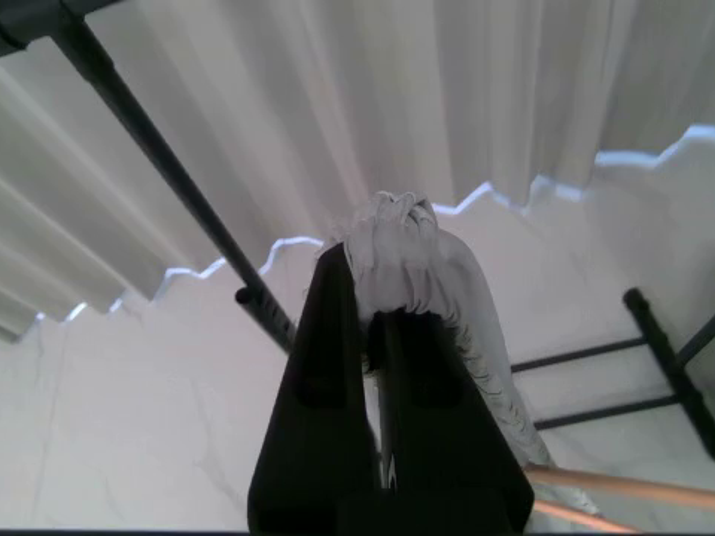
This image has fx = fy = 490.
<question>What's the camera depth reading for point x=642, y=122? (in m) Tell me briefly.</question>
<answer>Roughly 1.33 meters from the viewpoint.</answer>
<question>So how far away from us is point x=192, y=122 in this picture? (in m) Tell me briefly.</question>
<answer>1.10 meters or so.</answer>
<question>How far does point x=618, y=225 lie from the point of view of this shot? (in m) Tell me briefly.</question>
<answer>Estimated at 1.36 meters.</answer>
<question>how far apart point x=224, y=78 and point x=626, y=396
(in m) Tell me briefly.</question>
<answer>Straight line: 1.15 meters.</answer>
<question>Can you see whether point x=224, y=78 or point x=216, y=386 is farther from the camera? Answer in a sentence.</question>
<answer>It's point x=216, y=386.</answer>
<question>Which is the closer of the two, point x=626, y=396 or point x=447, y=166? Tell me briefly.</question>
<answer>Closer: point x=626, y=396</answer>
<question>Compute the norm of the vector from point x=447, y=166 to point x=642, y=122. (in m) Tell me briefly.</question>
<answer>Approximately 0.52 meters.</answer>
